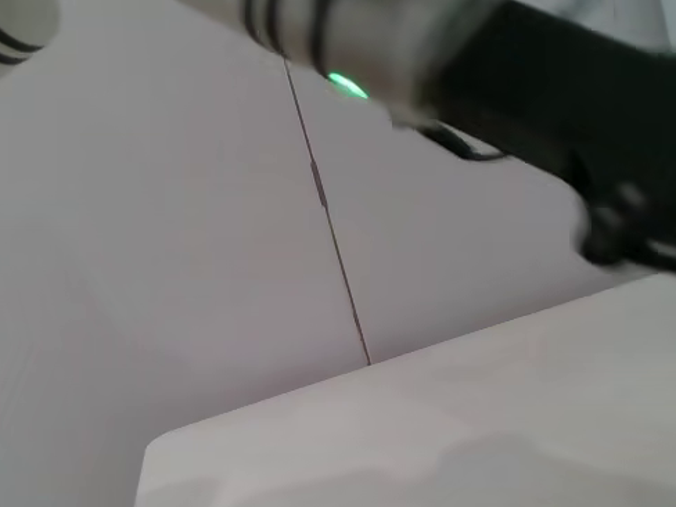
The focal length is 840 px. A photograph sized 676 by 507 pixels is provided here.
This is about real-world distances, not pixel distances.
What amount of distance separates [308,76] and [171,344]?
0.28m

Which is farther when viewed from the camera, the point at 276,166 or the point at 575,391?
the point at 276,166

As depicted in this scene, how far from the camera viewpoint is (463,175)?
2.622ft

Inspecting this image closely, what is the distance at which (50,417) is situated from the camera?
79.2 cm

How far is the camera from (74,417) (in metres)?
0.80

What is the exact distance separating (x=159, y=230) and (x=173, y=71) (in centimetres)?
14.4

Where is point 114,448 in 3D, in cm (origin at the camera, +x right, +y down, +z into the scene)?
(-21.1, 18.3, 80.5)

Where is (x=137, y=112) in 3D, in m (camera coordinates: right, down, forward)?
(-0.178, -0.125, 0.749)

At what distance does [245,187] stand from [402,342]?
216 mm

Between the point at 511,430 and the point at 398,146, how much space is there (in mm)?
306

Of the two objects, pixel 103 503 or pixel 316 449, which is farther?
pixel 103 503

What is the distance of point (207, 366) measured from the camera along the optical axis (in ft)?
2.63

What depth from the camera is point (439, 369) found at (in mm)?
742

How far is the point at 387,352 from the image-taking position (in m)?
0.83

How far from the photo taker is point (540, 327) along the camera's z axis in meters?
0.77

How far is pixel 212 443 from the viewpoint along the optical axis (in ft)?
2.35

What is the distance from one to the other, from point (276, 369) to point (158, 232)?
17.3 cm

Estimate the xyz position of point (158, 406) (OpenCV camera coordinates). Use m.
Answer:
(-0.169, 0.145, 0.804)

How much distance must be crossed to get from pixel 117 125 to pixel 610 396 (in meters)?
0.47

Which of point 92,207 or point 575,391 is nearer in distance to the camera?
point 575,391

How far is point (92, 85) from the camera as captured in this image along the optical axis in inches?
29.12
